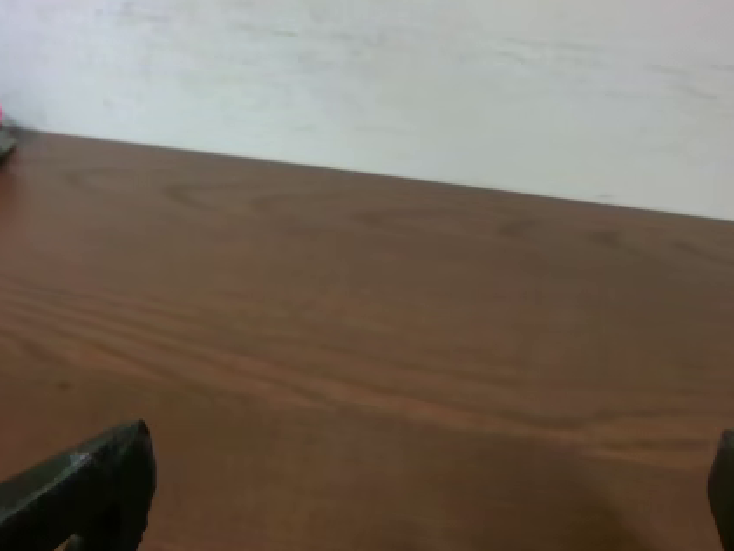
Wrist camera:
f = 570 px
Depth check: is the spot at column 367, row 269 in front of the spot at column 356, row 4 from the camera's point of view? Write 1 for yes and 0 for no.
1

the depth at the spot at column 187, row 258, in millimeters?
478 mm

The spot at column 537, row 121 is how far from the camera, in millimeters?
552 mm

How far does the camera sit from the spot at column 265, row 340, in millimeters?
390 mm

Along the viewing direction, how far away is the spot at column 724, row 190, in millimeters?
536 mm

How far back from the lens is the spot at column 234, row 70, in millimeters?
611 mm

